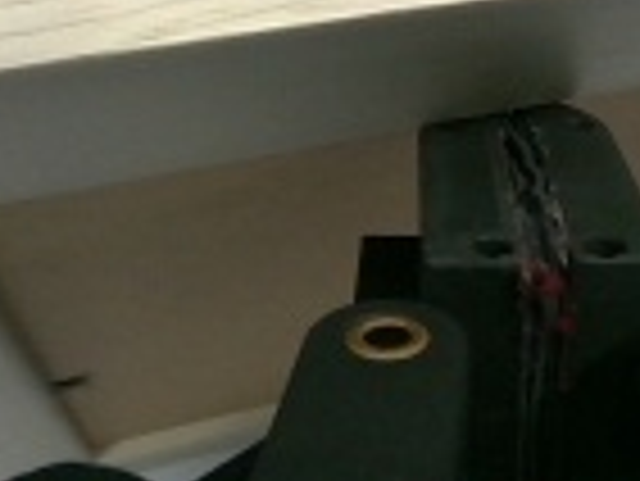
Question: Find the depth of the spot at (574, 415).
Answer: Around 8.2 centimeters.

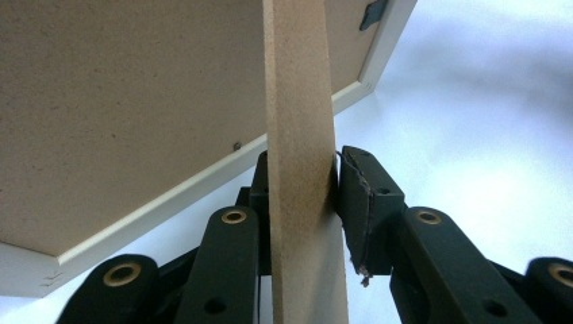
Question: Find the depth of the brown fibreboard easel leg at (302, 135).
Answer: Around 7.9 centimeters.

